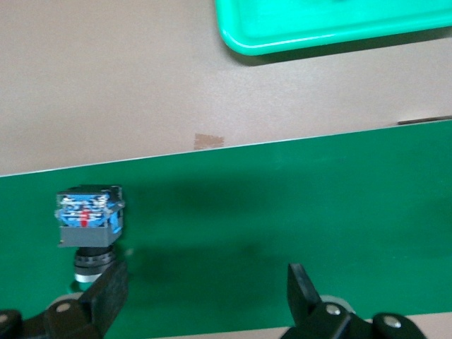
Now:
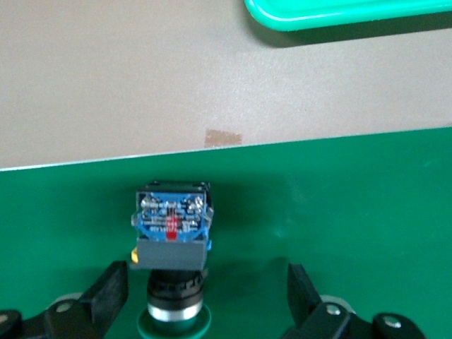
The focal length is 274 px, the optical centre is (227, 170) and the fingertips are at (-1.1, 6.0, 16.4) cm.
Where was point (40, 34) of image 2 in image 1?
[59, 60]
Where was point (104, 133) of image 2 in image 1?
[113, 140]
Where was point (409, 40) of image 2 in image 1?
[357, 57]
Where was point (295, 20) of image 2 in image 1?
[259, 47]
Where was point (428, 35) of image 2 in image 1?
[371, 52]
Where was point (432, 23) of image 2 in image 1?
[374, 44]
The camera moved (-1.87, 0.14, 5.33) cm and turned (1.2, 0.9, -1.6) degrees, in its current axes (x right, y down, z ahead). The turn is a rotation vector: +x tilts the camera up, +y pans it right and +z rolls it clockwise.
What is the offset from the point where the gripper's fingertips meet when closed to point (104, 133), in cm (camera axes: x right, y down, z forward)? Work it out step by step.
In image 1: (113, 140)
Lens distortion: small
Without the rotation = (113, 140) rotated by (-1.2, -0.9, 1.6) degrees = (109, 142)
Parallax in y = 142 - 133 = 9 px, too small to triangulate
Estimated depth ≈ 22.4 cm
Right of the camera = (x - centre x) * depth / focal length = (104 - 227) * 22.4 / 274 = -10.1 cm
Down from the camera = (y - centre y) * depth / focal length = (133 - 170) * 22.4 / 274 = -3.0 cm
From the fingertips = (right, down, depth) - fingertips = (-10.1, -3.0, 22.4) - (-1.1, 6.0, 16.4) = (-9.0, -9.0, 6.0) cm
Is that point where the fingertips would close? no
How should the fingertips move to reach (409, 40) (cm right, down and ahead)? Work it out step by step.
In image 1: (357, 57)
Lens distortion: small
Without the rotation = (357, 57) rotated by (-1.2, -0.9, 1.6) degrees = (354, 68)
Parallax in x = 354 - 409 = -55 px
Pixels from centre = 354 - 227 = 127 px
Depth = (focal length * move right - pixels from centre * move ahead) / parallax = (274 * (-1.87) - 127 * 5.33) / (-55) = (-512.38 - 676.91) / (-55) = -1189.29 / (-55) = 21.6 cm
Right of the camera ≈ 14.5 cm
Down from the camera ≈ -10.4 cm
From the fingertips = (right, down, depth) - fingertips = (14.5, -10.4, 21.6) - (-1.1, 6.0, 16.4) = (15.6, -16.4, 5.2) cm
Is that point where the fingertips would close? no
